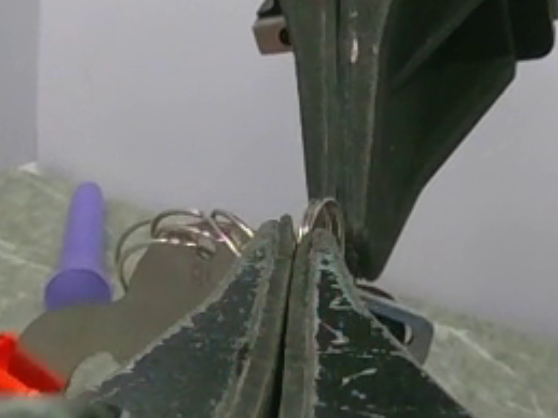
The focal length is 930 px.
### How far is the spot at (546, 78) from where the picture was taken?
about 29.3 inches

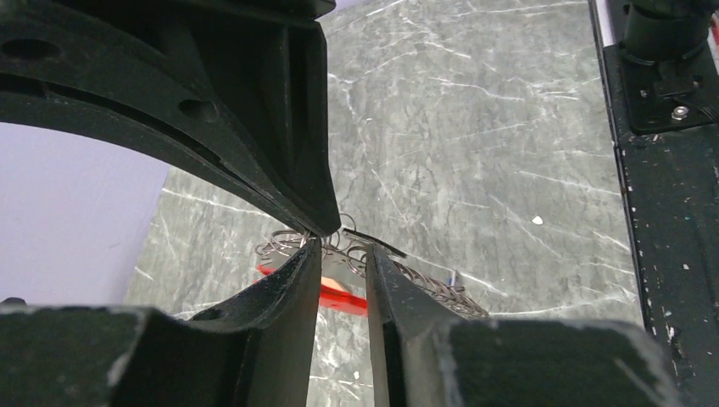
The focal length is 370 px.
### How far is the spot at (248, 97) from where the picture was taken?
about 4.5 inches

